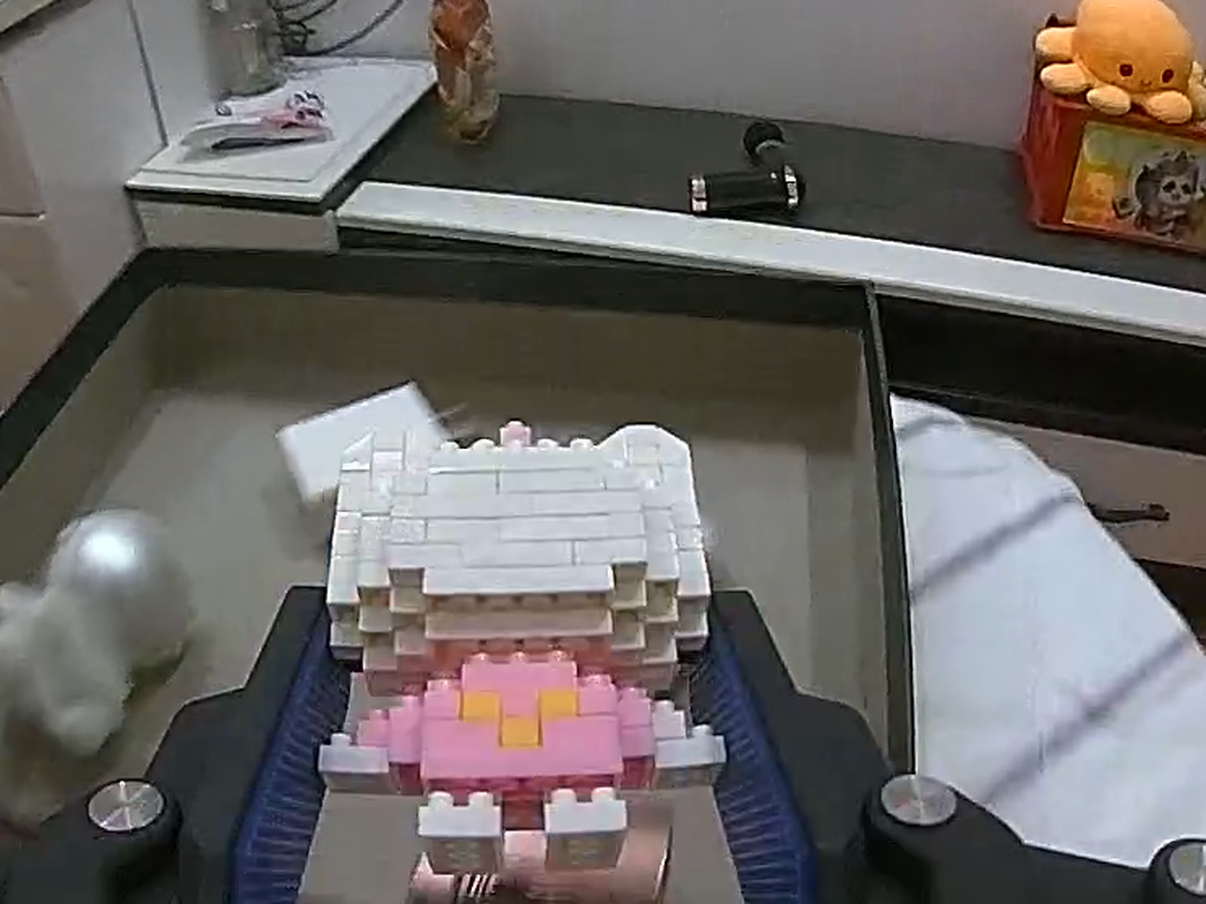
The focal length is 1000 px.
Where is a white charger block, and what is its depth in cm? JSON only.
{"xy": [310, 446], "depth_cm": 32.7}
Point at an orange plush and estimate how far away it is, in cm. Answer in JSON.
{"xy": [1120, 51], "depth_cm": 88.3}
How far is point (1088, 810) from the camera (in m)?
0.220
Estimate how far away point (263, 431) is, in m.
0.372
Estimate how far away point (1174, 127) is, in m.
0.890
